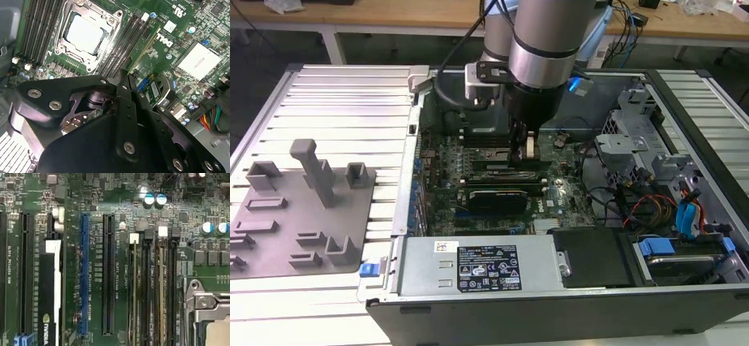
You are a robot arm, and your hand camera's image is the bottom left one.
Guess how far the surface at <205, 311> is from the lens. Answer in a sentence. I'd say 22.1 cm.
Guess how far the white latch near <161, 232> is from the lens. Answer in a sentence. I'd say 21.0 cm.
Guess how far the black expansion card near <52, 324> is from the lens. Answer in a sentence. I'd say 16.1 cm.
